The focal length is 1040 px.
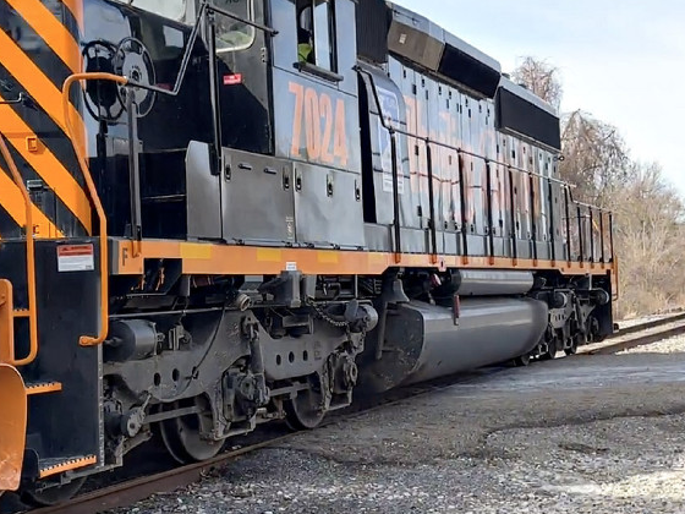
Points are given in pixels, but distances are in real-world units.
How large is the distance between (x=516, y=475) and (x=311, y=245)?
2.04 m

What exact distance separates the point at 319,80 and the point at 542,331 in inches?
292

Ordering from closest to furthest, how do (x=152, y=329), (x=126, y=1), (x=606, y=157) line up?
(x=152, y=329) → (x=126, y=1) → (x=606, y=157)

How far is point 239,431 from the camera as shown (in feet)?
23.1

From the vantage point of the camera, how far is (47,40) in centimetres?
570

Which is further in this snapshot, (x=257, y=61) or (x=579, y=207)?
(x=579, y=207)

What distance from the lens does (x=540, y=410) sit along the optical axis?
31.0ft

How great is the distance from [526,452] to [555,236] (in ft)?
27.3

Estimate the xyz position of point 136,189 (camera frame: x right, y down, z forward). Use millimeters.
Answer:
(-1095, -360, 5450)

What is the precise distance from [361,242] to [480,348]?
371 cm

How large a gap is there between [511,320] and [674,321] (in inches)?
576

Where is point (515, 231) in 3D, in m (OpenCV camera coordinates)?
(2.18, -0.32, 13.49)

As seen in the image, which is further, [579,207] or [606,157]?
[606,157]

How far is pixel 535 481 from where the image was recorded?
268 inches

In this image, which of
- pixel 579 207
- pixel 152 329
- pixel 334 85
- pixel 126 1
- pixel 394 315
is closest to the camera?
pixel 152 329

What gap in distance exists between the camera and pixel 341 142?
317 inches

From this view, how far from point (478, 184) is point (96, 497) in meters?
7.52

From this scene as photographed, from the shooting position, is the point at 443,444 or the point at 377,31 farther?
the point at 377,31

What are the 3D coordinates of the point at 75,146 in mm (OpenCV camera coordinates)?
(-1401, -580, 5339)

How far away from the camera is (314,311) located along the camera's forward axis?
7961mm

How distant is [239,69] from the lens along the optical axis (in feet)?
22.5

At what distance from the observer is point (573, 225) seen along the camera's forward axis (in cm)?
1657

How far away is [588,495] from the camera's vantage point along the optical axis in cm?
637
